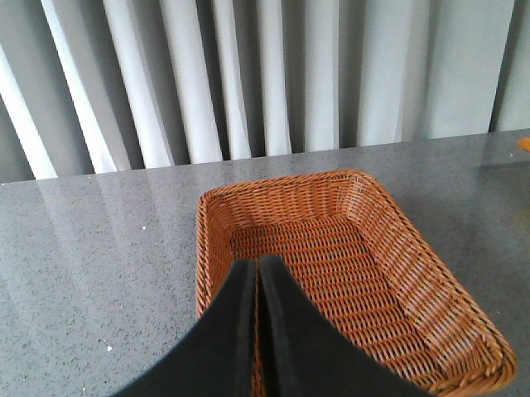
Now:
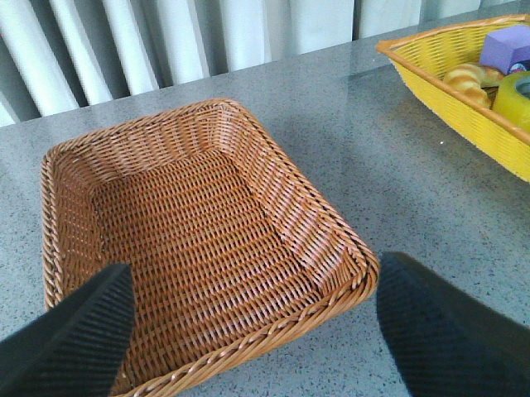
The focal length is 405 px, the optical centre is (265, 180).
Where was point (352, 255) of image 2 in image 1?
[486, 344]
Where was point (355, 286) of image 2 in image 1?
[489, 374]
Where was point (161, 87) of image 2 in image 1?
[293, 152]
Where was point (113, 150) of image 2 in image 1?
[253, 201]
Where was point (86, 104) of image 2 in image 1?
[229, 158]
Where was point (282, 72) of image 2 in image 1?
[411, 153]
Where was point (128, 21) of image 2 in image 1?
[280, 95]
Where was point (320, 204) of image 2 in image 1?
[454, 286]
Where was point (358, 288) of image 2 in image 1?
[492, 376]
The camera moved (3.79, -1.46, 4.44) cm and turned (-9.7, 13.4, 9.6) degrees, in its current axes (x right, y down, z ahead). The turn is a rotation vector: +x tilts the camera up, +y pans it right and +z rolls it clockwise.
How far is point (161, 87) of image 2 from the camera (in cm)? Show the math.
In image 1: (293, 152)
Lens distortion: small
Corrected for the turn = (293, 152) rotated by (9.7, -13.4, -9.6) degrees = (186, 84)
Disparity in x = 186 - 161 = 25 px
Pixels from centre = 186 - 265 = -79 px
Depth = (focal length * move right - pixels from centre * move ahead) / disparity = (405 * 3.79 - (-79) * 4.44) / 25 = (1534.95 - (-350.76)) / 25 = 1885.71 / 25 = 75.4 cm
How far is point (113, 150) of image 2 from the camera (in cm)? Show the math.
In image 1: (253, 201)
Lens distortion: small
Corrected for the turn = (253, 201) rotated by (9.7, -13.4, -9.6) degrees = (154, 142)
Disparity in x = 154 - 113 = 41 px
Pixels from centre = 154 - 265 = -111 px
Depth = (focal length * move right - pixels from centre * move ahead) / disparity = (405 * 3.79 - (-111) * 4.44) / 41 = (1534.95 - (-492.84)) / 41 = 2027.79 / 41 = 49.5 cm
